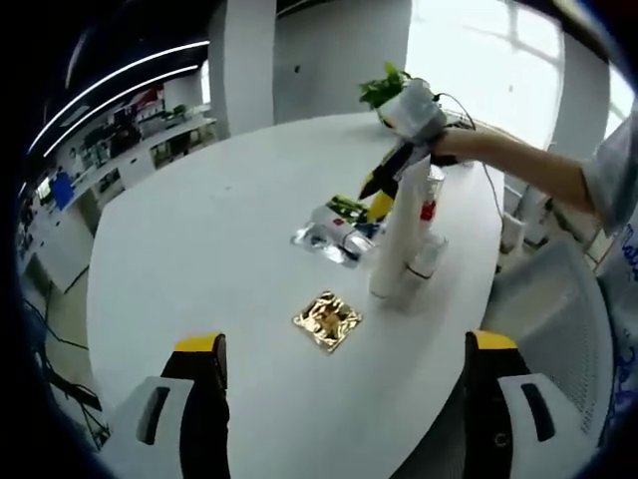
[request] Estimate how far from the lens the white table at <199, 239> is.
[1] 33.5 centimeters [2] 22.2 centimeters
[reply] [1] 33.5 centimeters
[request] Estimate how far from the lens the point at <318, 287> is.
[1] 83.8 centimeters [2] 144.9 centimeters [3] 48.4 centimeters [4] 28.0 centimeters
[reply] [4] 28.0 centimeters
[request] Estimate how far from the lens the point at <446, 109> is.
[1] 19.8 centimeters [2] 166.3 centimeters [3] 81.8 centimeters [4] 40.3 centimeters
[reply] [2] 166.3 centimeters
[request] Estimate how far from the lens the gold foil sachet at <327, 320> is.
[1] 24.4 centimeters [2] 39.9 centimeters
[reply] [1] 24.4 centimeters
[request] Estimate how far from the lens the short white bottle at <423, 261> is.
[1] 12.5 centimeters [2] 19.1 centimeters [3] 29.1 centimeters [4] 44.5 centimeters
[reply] [2] 19.1 centimeters
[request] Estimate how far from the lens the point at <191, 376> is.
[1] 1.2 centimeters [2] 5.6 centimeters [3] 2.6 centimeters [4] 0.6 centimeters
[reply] [2] 5.6 centimeters
